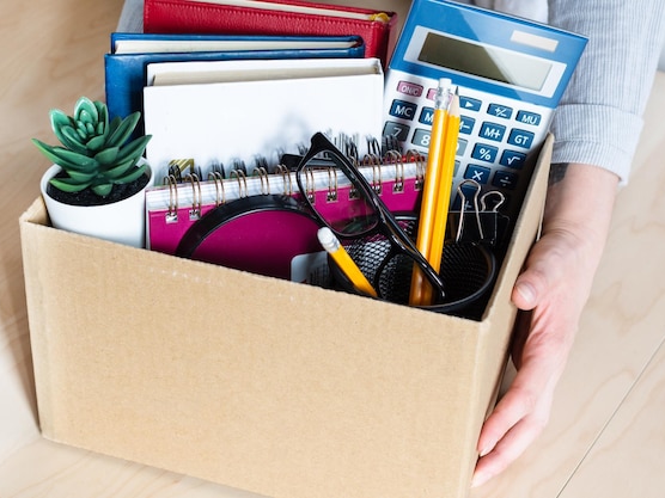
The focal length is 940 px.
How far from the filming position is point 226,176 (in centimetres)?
69

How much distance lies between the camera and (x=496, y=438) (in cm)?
68

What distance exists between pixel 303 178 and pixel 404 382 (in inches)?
6.5

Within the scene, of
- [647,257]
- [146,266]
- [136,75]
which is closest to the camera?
[146,266]

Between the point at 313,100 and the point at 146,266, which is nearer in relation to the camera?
the point at 146,266

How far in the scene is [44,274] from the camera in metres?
0.59

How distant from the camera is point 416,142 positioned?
749mm

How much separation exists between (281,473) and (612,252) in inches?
15.9

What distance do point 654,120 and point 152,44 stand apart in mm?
586

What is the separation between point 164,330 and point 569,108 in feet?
1.59

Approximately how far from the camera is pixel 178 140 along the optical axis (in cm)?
67

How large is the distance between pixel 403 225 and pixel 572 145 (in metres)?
0.26

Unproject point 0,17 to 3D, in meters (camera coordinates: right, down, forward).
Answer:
(-0.38, -0.26, 1.06)

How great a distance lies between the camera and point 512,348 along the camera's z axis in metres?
0.78

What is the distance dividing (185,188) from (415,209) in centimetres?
18

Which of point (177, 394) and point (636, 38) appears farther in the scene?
point (636, 38)

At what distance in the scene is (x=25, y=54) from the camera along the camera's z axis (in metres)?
1.01

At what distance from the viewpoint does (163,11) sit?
71 centimetres

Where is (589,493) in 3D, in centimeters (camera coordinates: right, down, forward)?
(18, 17, 67)

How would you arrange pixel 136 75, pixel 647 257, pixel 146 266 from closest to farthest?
pixel 146 266 < pixel 136 75 < pixel 647 257

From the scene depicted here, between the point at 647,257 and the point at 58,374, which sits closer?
the point at 58,374

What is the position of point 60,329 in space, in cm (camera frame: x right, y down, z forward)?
(-18, 5, 61)

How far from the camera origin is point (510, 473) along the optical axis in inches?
27.0
